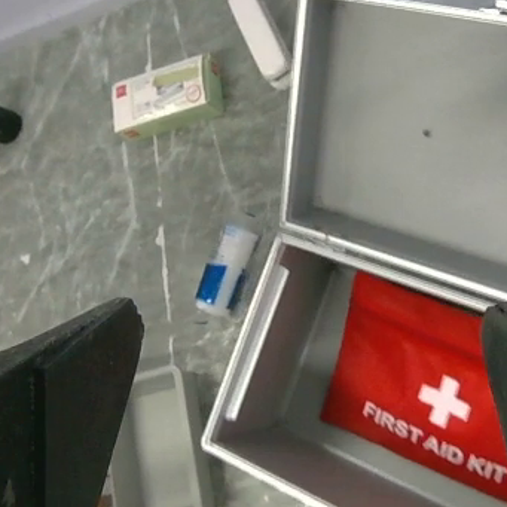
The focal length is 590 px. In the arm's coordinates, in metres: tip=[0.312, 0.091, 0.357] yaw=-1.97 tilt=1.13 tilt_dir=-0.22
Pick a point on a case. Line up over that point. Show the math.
Case: at (480, 156)
Where the gripper would land: (482, 348)
Gap right in the picture ≈ 0.019 m
Gap up in the picture ≈ 0.114 m
Picture right, in the arm's axes = (cos(yaw), sin(yaw)) = (cos(-1.97), sin(-1.97)) = (-0.389, -0.921)
Picture up, in the arm's axes = (-sin(yaw), cos(yaw)) = (0.921, -0.389)
Move = gap right × picture right + gap up × picture up = 0.019 × (-0.389, -0.921) + 0.114 × (0.921, -0.389) = (0.098, -0.062) m
New position = tip + move = (0.312, 0.091) + (0.098, -0.062) = (0.410, 0.029) m
Distance to move = √(0.098² + (-0.062)²) = 0.116 m
Lined up before moving (within 0.02 m)? 0.116 ≥ 0.02, so no
